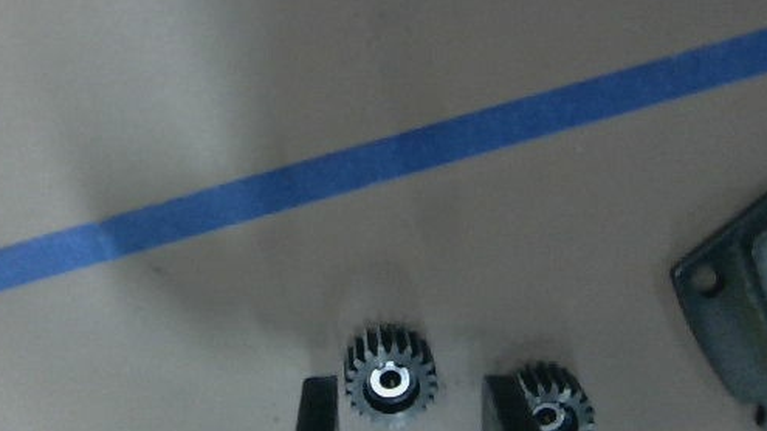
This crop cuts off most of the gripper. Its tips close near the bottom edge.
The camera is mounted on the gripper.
Is the small black bearing gear at [389, 369] still farther away than 2 cm along the line the tool tip is pointing? (Y/N)
N

Relative to the gripper, how far over to the left or right is the small black bearing gear at [389, 369]?
left: 0.4 cm

